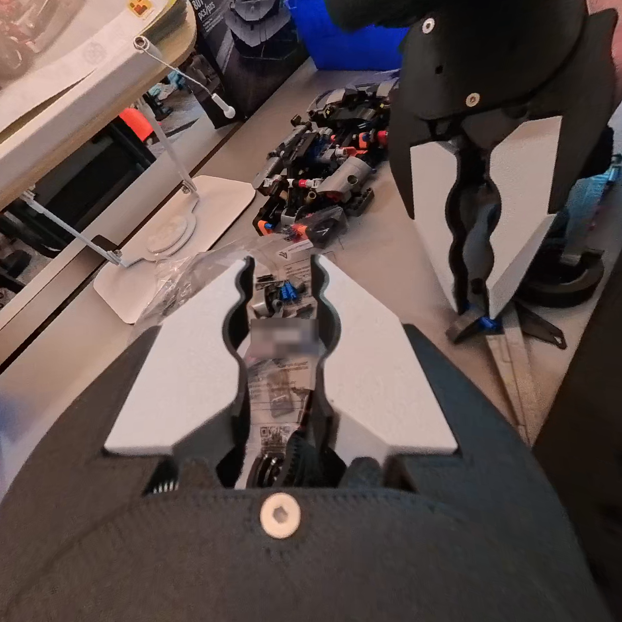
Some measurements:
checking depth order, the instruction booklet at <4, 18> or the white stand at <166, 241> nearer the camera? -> instruction booklet
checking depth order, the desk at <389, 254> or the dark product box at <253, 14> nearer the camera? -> desk
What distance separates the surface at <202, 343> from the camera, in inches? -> 3.3
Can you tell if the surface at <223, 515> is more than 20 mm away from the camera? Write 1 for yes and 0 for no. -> 1
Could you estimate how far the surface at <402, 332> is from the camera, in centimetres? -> 9.4
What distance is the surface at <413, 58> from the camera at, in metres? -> 0.160
